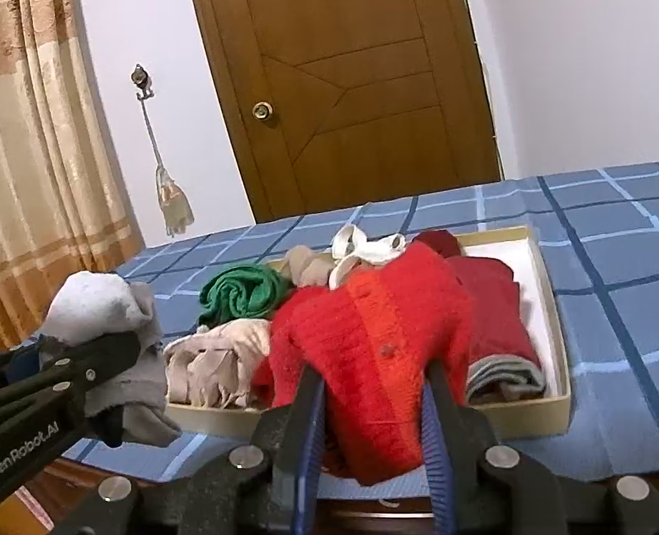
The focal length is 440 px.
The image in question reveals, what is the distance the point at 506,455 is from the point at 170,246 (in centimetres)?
88.9

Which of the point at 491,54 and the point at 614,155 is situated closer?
the point at 614,155

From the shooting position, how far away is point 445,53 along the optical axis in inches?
53.13

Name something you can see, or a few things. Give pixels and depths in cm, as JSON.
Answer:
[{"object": "wooden door", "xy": [336, 26], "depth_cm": 130.2}, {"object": "green roll", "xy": [242, 292], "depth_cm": 36.0}, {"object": "red knitted garment", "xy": [371, 339], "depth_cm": 11.3}]

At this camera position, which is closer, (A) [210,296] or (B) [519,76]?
(A) [210,296]

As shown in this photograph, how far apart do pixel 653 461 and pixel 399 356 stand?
0.175 meters

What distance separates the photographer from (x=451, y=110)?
1.430 meters

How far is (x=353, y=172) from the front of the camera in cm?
149.5

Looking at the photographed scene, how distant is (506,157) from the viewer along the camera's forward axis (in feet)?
4.902

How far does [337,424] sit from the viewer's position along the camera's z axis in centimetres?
11.0

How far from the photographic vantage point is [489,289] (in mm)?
295

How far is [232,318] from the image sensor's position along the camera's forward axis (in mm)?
363

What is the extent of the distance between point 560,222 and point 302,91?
3.687 feet

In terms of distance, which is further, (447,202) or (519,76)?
(519,76)

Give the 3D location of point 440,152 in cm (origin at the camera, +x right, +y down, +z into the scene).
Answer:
(39.0, -40.9, 148.5)

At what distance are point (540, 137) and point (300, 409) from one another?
1413 millimetres

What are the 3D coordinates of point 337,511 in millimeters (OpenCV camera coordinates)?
(2, 138, 222)

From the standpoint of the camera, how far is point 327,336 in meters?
0.114
